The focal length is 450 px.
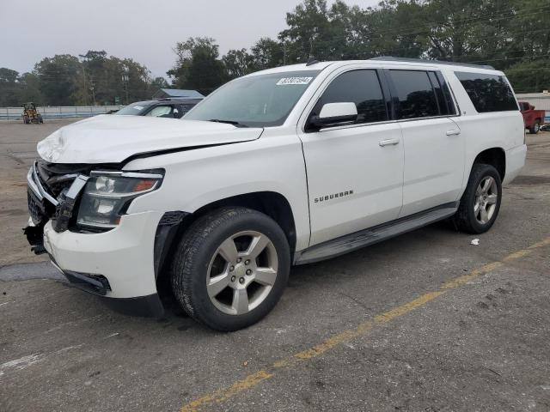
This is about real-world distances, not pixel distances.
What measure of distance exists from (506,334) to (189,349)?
2.11m

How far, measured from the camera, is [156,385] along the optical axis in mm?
2535

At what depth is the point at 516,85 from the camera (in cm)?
5328

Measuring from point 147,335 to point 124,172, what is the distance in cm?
120

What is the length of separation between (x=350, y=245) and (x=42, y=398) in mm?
2372

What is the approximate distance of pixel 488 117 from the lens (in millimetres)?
5047

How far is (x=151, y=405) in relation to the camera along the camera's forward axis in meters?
2.37

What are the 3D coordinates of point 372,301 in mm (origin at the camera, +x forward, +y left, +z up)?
(3547, -772, -759)

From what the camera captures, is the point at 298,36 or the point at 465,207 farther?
the point at 298,36

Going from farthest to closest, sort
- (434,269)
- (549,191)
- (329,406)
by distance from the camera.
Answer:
(549,191)
(434,269)
(329,406)

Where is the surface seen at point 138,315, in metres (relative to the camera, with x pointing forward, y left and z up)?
(2.76, 0.84, -0.67)

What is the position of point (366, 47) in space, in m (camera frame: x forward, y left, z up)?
(74.38, -15.20, 26.33)

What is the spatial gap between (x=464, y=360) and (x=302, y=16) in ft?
268

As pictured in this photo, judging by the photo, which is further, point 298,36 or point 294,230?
point 298,36

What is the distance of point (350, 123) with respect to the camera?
3.61 m

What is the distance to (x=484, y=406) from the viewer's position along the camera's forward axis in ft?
7.60

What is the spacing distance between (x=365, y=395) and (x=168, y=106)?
9424 millimetres

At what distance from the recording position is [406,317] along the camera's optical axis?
129 inches

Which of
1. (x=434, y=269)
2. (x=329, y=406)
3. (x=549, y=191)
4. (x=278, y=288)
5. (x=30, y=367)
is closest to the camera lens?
(x=329, y=406)

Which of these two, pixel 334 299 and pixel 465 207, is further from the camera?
pixel 465 207

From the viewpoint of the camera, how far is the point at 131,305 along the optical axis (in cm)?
271

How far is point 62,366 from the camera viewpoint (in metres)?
2.77

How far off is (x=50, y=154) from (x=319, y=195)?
1915 mm
